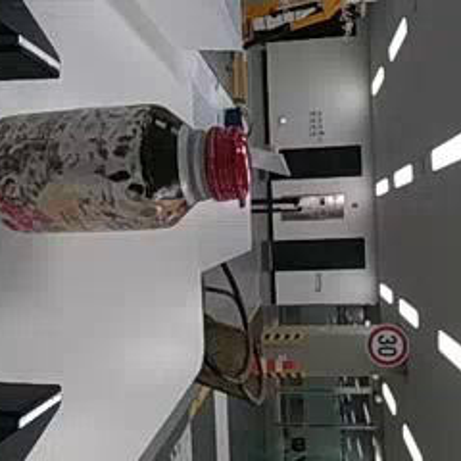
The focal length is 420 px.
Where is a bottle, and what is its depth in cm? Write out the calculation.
Position in the image: (110, 168)
Endpoints: (110, 109), (116, 230)
Apparent span = sqrt((116 - 110)^2 + (230 - 109)^2) = 121 px
Physical span: about 6.0 cm
Distance = focal length * physical span / apparent span = 420 * 6.0 / 121 = 20.8 cm
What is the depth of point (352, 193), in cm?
819.2
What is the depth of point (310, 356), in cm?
646.1
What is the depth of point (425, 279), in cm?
576.3
